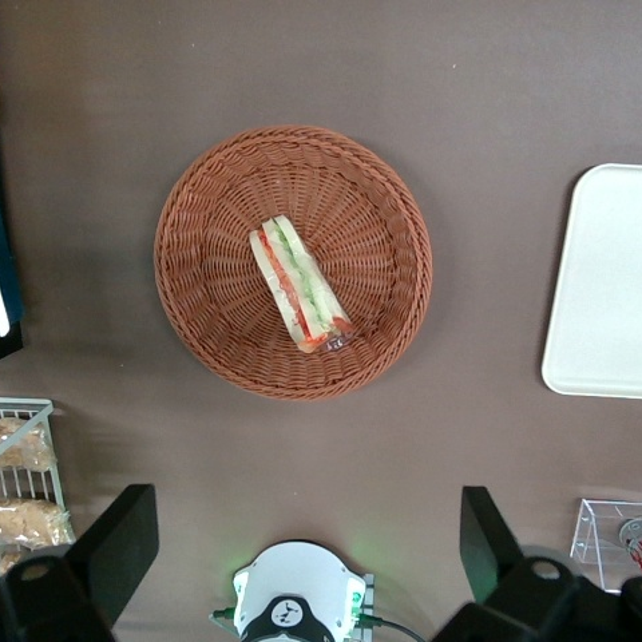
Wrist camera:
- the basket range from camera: 55.0 cm
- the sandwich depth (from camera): 51.0 cm
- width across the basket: 29.2 cm
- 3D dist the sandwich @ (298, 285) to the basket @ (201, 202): 14.7 cm
